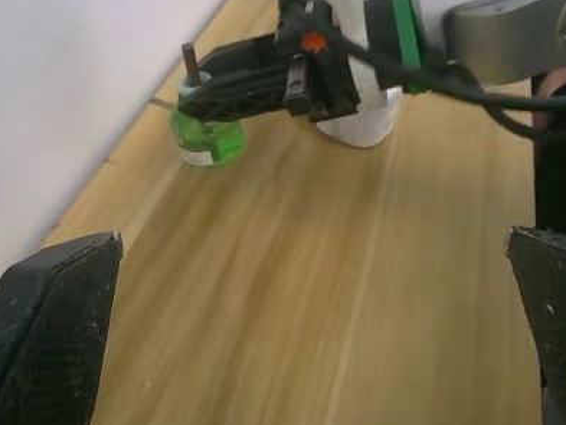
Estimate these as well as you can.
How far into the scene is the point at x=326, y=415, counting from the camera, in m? About 0.275 meters
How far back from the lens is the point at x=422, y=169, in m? About 0.394 meters
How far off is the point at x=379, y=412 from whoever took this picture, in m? About 0.276 meters
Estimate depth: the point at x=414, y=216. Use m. About 0.363 meters
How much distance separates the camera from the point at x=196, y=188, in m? About 0.378 meters
